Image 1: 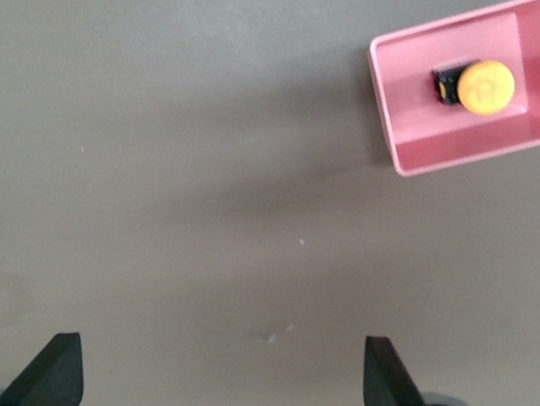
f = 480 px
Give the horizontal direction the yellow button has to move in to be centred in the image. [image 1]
Left.
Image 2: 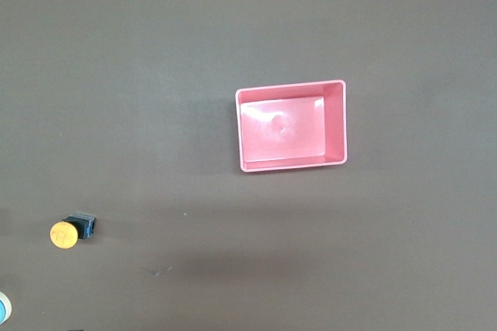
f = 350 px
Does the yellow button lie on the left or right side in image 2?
Left.
